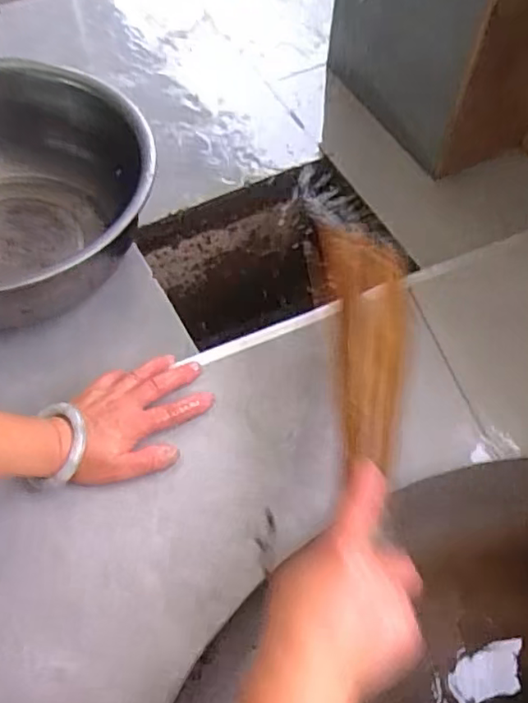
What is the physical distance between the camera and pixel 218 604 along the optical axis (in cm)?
41.3

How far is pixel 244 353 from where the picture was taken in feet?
1.897

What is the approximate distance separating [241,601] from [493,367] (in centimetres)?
41.1

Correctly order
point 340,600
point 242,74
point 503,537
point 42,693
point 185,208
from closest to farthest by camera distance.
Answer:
point 340,600 < point 42,693 < point 503,537 < point 185,208 < point 242,74

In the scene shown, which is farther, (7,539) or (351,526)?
(7,539)

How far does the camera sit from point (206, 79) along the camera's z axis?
952 mm

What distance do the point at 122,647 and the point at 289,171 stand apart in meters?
0.635

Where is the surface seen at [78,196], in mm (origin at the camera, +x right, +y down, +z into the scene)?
(-247, -194, 805)

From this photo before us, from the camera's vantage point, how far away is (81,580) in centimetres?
43.4

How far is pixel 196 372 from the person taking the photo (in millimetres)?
551

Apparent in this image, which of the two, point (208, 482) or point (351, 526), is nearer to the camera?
point (351, 526)

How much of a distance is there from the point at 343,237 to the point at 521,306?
27.3cm

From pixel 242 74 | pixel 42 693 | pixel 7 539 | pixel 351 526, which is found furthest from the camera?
pixel 242 74

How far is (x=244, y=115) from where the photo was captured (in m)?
0.895

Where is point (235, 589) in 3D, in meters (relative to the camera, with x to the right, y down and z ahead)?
(-0.022, 0.186, 0.418)

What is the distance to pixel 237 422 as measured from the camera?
1.734 ft

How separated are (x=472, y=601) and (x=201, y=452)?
300 mm

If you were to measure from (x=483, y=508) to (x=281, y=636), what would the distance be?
0.295 meters

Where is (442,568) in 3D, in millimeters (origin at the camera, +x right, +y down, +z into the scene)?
(170, 208, 521)

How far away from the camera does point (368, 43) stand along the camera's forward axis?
0.847 m

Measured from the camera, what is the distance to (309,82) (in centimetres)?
94.0

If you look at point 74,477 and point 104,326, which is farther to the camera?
point 104,326

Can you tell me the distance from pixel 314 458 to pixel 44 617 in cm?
26.0
